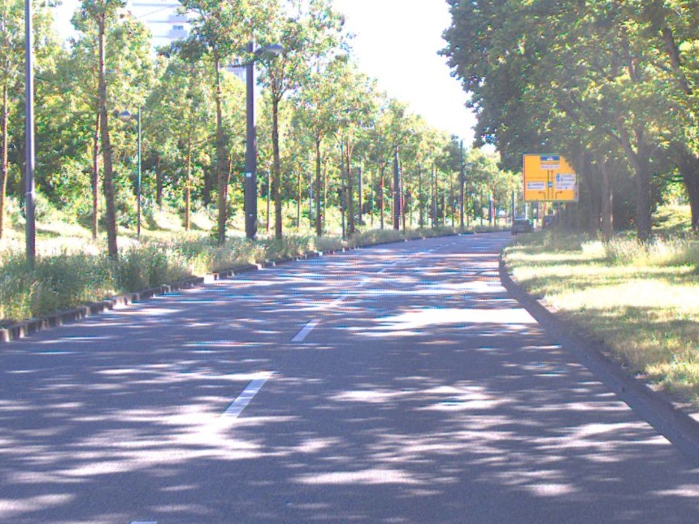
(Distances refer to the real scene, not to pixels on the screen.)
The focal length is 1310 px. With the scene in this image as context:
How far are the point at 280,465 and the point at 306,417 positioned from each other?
1.76 metres

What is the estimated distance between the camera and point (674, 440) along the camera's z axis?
8715 millimetres

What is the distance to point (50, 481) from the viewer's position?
294 inches

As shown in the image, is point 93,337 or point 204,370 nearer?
point 204,370

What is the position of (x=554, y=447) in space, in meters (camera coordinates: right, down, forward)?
(1.33, 1.14, 8.48)

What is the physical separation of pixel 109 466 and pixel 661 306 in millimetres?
11720

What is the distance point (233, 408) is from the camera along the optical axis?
33.4 ft

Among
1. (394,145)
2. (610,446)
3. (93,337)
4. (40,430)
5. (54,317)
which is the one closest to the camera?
(610,446)

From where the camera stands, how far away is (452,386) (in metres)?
11.4

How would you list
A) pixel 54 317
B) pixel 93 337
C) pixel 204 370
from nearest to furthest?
1. pixel 204 370
2. pixel 93 337
3. pixel 54 317

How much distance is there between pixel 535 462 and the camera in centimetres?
808

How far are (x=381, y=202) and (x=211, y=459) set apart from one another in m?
70.6

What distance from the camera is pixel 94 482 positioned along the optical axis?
7.50 m

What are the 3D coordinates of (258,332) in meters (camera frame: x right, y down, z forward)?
(-1.12, 0.83, 16.36)

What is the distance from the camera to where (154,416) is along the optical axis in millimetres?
9767

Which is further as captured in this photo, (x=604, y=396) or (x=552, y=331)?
(x=552, y=331)

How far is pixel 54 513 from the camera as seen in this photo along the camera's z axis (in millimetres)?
6703

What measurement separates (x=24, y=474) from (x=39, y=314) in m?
9.65

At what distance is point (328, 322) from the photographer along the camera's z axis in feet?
58.3

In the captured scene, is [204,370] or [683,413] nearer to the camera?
[683,413]

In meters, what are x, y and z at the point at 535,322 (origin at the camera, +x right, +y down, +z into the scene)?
(2.54, 0.79, 17.91)

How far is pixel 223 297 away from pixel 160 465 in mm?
15109

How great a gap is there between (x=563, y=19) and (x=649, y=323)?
1090 cm
